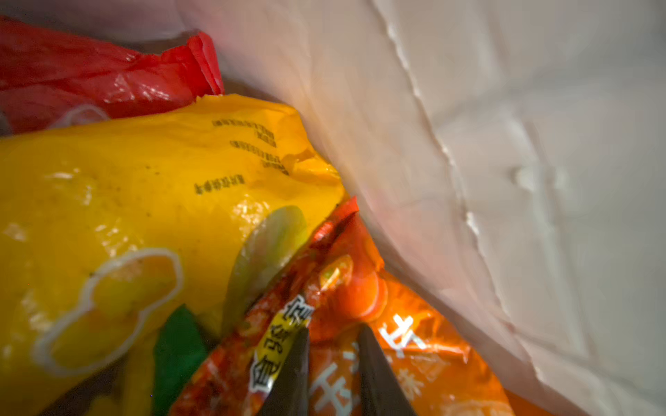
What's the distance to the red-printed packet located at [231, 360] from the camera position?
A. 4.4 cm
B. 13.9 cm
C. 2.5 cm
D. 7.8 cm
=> D.
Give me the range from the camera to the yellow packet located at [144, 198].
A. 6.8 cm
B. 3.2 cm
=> A.
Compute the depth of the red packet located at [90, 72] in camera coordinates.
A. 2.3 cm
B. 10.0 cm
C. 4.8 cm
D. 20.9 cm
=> B.
